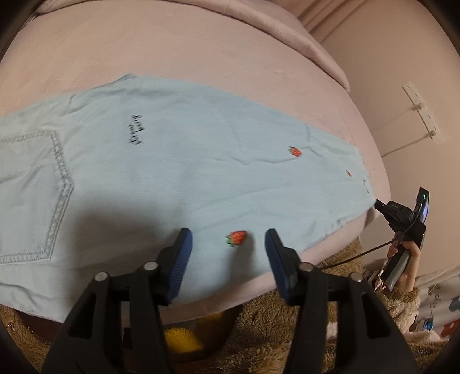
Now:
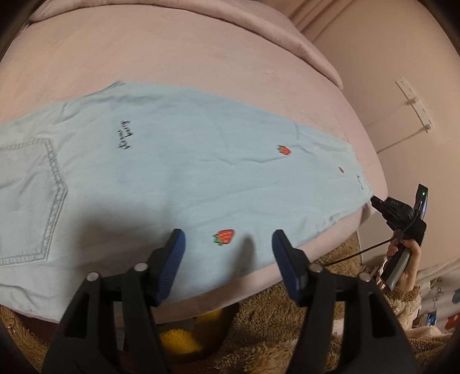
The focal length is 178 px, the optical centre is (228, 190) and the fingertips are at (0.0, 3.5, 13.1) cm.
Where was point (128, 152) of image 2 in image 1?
[139, 148]
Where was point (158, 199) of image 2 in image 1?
[170, 198]
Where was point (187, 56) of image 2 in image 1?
[198, 52]
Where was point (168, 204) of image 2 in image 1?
[180, 203]
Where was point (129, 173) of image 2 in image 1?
[140, 170]
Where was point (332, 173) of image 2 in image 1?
[340, 176]
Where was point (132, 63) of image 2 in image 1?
[143, 56]
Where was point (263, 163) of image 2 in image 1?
[275, 163]
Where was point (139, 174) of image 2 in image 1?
[150, 171]
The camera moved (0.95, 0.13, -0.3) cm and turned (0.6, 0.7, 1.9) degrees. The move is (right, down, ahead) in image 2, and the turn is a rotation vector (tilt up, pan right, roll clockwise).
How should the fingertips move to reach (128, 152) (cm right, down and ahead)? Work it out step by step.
Match in image 1: (139, 148)
Lens distortion: too large to triangulate
Depth by eye: about 12.7 cm
Right of the camera: about -8.2 cm
Down from the camera: about -3.1 cm
Offset = (right, down, depth) - fingertips = (-8.2, -3.1, 12.7) - (0.0, 3.5, 13.1) = (-8.2, -6.6, -0.4) cm
Between the fingers? no
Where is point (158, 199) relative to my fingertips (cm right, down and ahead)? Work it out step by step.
Match in image 1: (170, 198)
Lens distortion: too large to triangulate
Depth by eye: about 12.8 cm
Right of the camera: about -5.3 cm
Down from the camera: about 0.7 cm
Offset = (right, down, depth) - fingertips = (-5.3, 0.7, 12.8) - (0.0, 3.5, 13.1) = (-5.3, -2.8, -0.3) cm
Between the fingers? no
